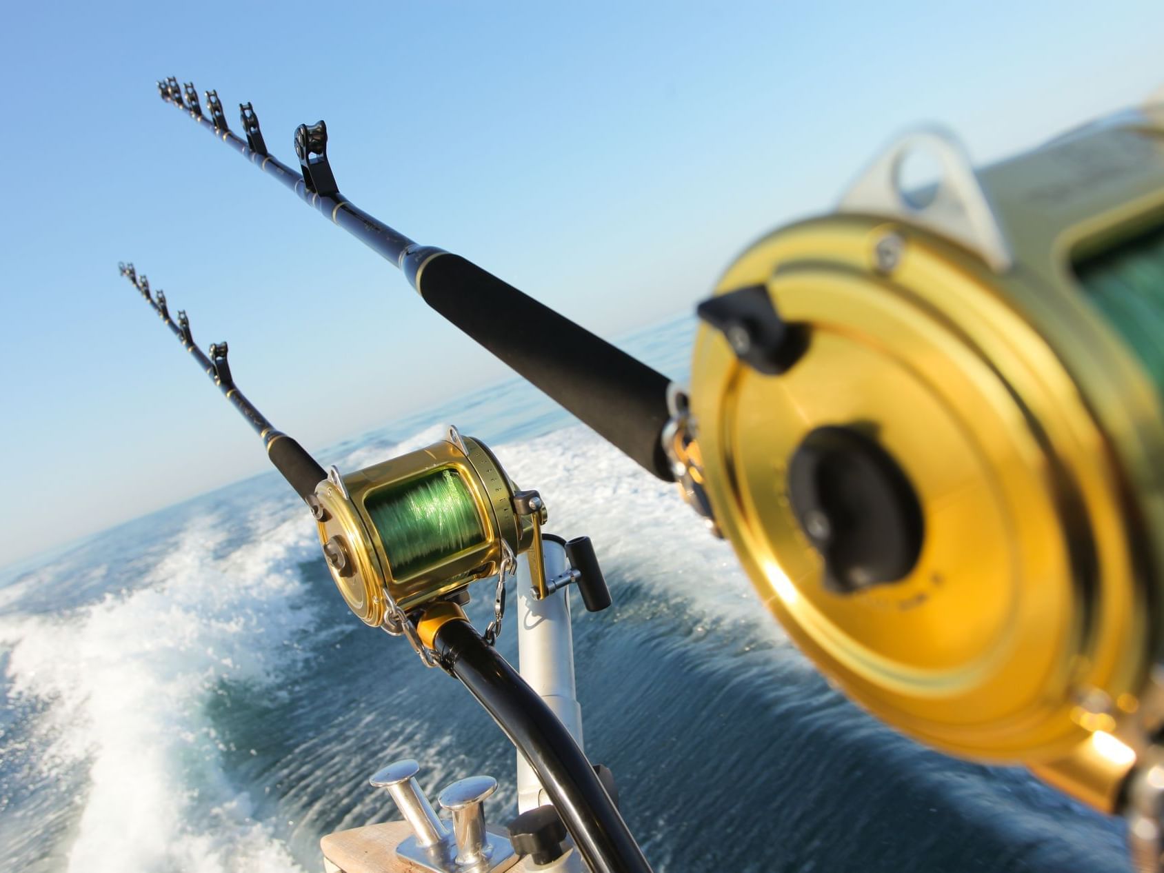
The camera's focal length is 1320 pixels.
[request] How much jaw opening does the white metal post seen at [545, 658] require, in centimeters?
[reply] Just about 5.0 centimeters.
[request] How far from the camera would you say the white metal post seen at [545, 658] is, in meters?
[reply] That's 1.226 meters.
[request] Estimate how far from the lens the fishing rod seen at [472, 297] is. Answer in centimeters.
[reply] Depth: 100.2 centimeters.
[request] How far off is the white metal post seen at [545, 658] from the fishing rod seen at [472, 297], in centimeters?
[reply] Roughly 38.7 centimeters in a straight line.
